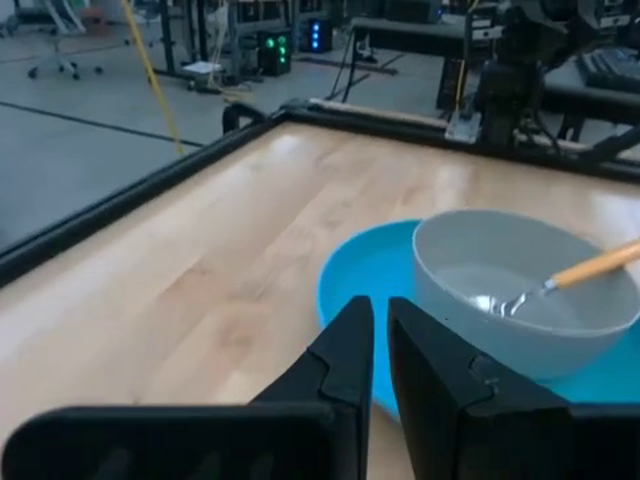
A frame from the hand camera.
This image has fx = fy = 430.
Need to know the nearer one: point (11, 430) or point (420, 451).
Point (420, 451)

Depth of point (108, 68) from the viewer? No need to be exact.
About 473 centimetres

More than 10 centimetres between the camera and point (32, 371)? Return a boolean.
True

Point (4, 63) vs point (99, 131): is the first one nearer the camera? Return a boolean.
False

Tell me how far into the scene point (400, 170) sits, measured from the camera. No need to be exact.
About 60 centimetres

